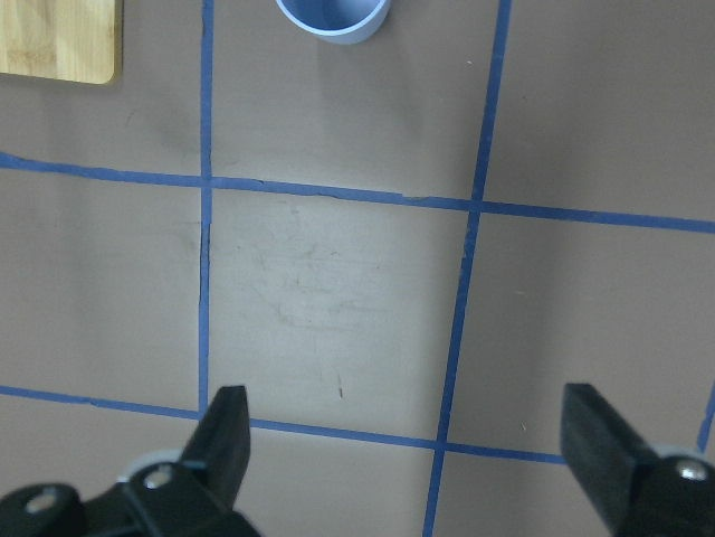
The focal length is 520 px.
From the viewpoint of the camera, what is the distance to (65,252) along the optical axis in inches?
19.53

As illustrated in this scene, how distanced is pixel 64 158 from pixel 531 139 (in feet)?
1.355

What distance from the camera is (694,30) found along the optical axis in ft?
1.320

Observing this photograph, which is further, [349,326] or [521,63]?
[349,326]

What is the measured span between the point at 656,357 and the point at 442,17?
34.8 cm

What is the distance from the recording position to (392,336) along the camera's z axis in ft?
1.597

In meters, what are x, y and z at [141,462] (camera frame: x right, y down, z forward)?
(-0.236, 0.205, 0.548)

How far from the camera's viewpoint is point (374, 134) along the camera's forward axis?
0.443m

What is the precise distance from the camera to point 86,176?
47.6 cm

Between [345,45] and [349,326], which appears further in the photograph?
[349,326]

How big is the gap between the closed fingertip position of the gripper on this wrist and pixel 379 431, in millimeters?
375

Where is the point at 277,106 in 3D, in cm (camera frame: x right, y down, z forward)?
(-7.6, -13.6, 44.5)

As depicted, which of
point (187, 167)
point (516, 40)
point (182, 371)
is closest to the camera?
point (516, 40)

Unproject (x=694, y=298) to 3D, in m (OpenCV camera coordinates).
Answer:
(0.285, 0.027, 0.453)

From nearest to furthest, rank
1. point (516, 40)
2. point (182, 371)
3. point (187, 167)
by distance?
1. point (516, 40)
2. point (187, 167)
3. point (182, 371)

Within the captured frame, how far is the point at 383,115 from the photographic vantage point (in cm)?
43.9

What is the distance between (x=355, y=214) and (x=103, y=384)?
12.31 inches

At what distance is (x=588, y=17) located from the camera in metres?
0.407

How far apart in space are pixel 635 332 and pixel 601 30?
25.6 cm

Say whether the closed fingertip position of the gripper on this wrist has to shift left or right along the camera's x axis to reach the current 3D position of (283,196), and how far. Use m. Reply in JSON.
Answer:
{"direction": "left", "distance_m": 0.085}

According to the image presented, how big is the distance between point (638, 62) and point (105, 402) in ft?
1.904

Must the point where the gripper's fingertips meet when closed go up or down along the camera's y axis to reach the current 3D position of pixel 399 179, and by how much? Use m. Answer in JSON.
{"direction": "up", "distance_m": 0.114}

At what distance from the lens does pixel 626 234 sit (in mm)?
445

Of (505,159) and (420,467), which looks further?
(420,467)

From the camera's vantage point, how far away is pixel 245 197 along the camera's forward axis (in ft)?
1.533

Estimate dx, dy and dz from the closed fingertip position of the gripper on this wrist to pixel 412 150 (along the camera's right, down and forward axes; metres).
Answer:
(0.028, -0.137, 0.285)

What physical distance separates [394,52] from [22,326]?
44.5 centimetres
